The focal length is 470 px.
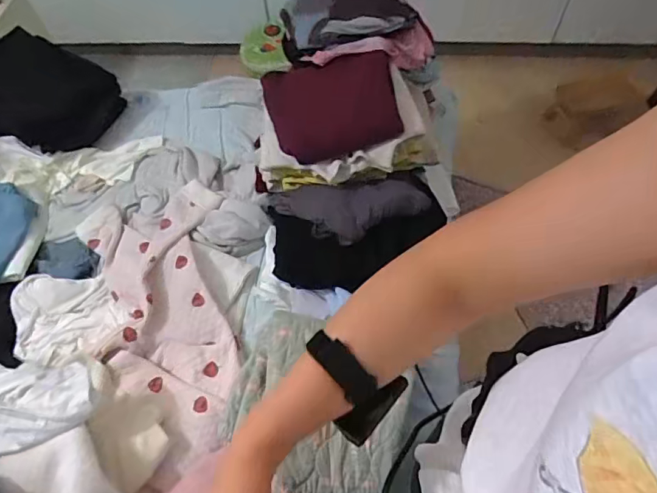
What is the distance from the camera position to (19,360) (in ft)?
3.179

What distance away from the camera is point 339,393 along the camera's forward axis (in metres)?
0.364

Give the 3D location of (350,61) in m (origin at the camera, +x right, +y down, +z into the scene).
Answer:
(0.046, -0.396, 1.026)

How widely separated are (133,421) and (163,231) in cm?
45.0

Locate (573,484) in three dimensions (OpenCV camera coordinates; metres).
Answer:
(0.119, 0.116, 0.236)

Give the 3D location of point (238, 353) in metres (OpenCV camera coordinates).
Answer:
(-0.194, 0.230, 0.997)

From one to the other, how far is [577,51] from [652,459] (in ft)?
5.577

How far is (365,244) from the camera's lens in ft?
3.156

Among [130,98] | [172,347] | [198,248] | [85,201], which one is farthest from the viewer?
[130,98]

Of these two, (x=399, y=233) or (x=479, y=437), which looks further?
(x=399, y=233)

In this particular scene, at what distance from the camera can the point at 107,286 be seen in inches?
42.96

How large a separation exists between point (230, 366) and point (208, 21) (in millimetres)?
1383

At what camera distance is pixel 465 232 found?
35.0 centimetres

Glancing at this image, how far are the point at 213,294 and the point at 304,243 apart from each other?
0.862 feet

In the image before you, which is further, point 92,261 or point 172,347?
point 92,261

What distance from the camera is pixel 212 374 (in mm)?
983

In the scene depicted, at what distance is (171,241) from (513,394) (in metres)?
0.907

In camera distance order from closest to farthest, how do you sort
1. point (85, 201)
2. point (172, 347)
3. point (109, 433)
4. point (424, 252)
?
point (424, 252) < point (109, 433) < point (172, 347) < point (85, 201)

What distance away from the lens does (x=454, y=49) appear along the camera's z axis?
62.16 inches

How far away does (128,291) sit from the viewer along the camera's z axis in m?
1.072

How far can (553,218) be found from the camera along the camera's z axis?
0.965ft

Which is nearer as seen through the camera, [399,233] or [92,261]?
[399,233]

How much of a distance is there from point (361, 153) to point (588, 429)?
0.773m
